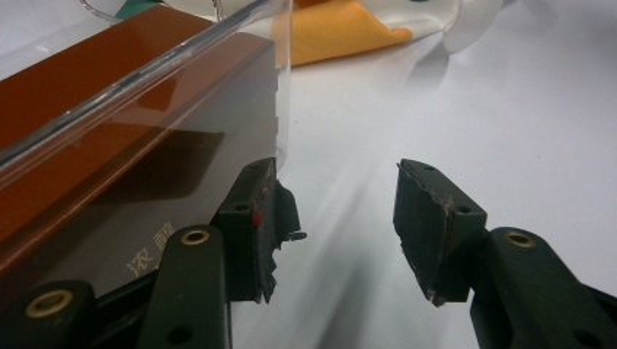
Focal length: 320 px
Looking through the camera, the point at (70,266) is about 6.3cm away.
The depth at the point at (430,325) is 10.8cm.
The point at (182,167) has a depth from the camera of 8.4cm.
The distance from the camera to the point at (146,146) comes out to 7.1cm.
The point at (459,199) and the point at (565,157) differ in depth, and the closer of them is the point at (459,199).
